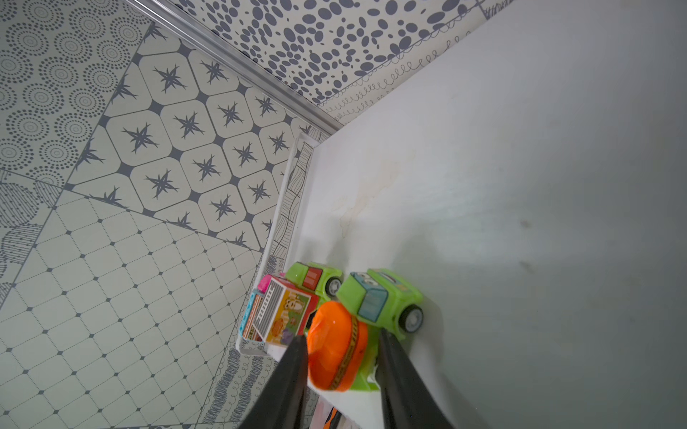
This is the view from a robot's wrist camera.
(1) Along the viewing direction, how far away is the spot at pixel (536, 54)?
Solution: about 0.104 meters
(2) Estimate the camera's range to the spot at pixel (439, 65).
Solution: about 0.151 meters
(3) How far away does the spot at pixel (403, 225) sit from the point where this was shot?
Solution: about 0.131 meters
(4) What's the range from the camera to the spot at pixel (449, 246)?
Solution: about 0.106 meters
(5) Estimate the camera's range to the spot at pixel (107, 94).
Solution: about 0.400 meters
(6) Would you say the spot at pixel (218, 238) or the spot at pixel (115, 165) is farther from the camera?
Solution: the spot at pixel (218, 238)
